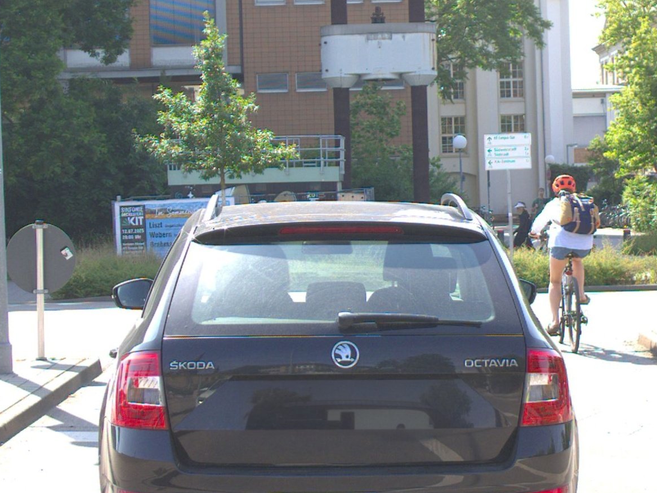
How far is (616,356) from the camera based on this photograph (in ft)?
57.6

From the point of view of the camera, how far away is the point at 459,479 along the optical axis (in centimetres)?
625

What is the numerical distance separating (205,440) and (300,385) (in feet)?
1.23

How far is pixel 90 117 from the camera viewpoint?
55.1 meters

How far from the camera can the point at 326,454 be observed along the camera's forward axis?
6136mm

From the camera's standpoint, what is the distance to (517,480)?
20.8 feet

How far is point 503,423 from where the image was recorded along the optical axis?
6.27 m

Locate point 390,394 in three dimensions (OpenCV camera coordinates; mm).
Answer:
(202, 477, 6296)

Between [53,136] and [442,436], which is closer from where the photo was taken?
[442,436]

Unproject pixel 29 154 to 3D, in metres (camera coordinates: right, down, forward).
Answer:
(-8.39, -2.56, 54.26)

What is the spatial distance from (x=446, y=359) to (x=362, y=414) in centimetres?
33

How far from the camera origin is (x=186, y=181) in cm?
5345

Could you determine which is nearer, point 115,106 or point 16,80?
point 16,80

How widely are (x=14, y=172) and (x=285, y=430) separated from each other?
4902cm

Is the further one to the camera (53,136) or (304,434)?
(53,136)

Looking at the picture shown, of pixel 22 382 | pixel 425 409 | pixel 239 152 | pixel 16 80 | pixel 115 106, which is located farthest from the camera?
pixel 115 106

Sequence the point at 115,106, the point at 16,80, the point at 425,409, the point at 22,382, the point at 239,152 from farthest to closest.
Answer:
the point at 115,106, the point at 16,80, the point at 239,152, the point at 22,382, the point at 425,409

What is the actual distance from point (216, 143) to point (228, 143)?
1036mm

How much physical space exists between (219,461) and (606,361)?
11096mm

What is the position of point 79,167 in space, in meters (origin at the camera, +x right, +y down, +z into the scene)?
(-7.03, -2.23, 54.52)

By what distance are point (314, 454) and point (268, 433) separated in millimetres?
254

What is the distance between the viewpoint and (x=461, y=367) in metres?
6.33

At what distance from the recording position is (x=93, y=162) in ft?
202
